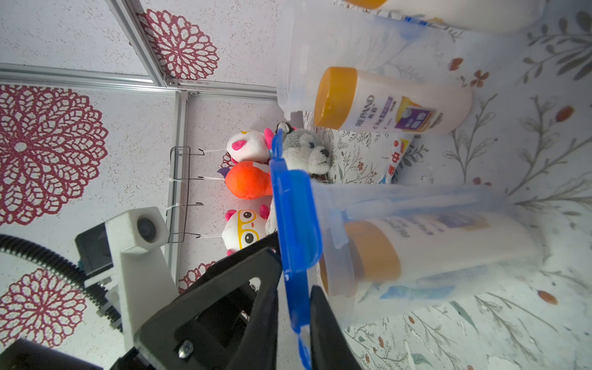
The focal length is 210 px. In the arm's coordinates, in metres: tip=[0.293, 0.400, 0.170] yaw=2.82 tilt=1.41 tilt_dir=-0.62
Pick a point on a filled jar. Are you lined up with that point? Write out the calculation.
Filled jar: at (432, 244)
Going straight down, the gripper lands at: (453, 280)
Error right in the picture ≈ -0.003 m
Error up in the picture ≈ 0.018 m
Picture right, in the arm's axes = (cos(yaw), sin(yaw)) = (cos(2.82), sin(2.82)) = (-0.949, 0.316)
Picture up, in the arm's axes = (-sin(yaw), cos(yaw)) = (-0.316, -0.949)
Move = error right * picture right + error up * picture up = -0.003 * (-0.949, 0.316) + 0.018 * (-0.316, -0.949) = (-0.003, -0.018) m
New position = tip + move = (0.293, 0.400) + (-0.003, -0.018) = (0.290, 0.382) m
Length of the move = sqrt((-0.003)^2 + (-0.018)^2) = 0.018 m
Lined up (within 0.02 m)? 0.018 < 0.02, so yes
